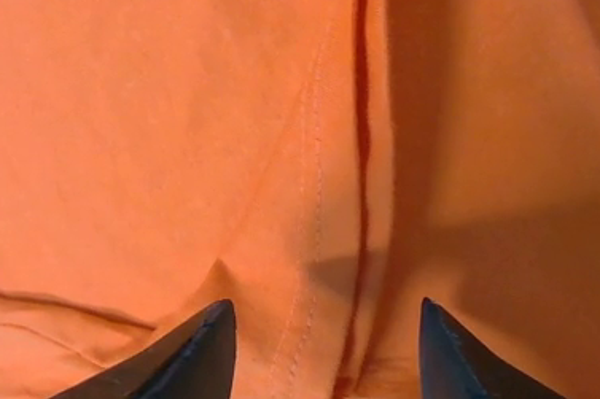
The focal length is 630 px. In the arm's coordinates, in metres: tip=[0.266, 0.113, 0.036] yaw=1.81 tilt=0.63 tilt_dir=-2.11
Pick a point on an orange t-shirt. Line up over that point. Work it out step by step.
Orange t-shirt: at (322, 92)
Going straight down, the gripper lands at: (350, 291)
Offset right in the picture ≈ -0.011 m
Offset up in the picture ≈ 0.048 m
Picture right, in the arm's axes = (cos(yaw), sin(yaw)) = (cos(1.81), sin(1.81)) = (-0.237, 0.972)
Picture up, in the arm's axes = (-sin(yaw), cos(yaw)) = (-0.972, -0.237)
Move = offset right × picture right + offset up × picture up = -0.011 × (-0.237, 0.972) + 0.048 × (-0.972, -0.237) = (-0.044, -0.022) m
New position = tip + move = (0.266, 0.113) + (-0.044, -0.022) = (0.222, 0.091) m
Length of the move = √((-0.044)² + (-0.022)²) = 0.049 m
Lined up to begin with (within 0.02 m)? 0.049 ≥ 0.02, so no
